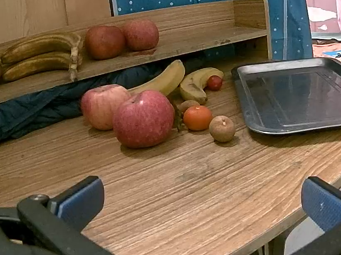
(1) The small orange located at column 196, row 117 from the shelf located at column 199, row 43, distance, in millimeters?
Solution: about 243 mm
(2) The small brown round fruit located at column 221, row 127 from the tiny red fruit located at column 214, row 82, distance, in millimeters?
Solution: about 184 mm
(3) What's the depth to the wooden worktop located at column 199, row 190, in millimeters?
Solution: about 247 mm
